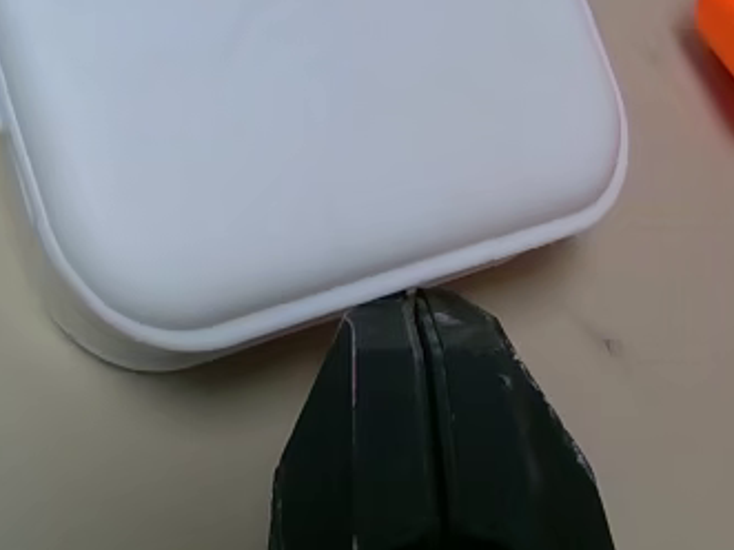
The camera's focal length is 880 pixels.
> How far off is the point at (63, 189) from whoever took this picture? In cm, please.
That's 10.5 centimetres.
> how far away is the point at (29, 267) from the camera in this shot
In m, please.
Depth: 0.121 metres.
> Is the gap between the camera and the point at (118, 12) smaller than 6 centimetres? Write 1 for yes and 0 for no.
0
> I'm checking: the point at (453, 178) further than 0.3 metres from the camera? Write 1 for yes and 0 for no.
0
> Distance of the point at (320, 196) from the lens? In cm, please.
Depth: 11.6 centimetres.
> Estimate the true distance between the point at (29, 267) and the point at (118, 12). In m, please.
Straight line: 0.038 metres.
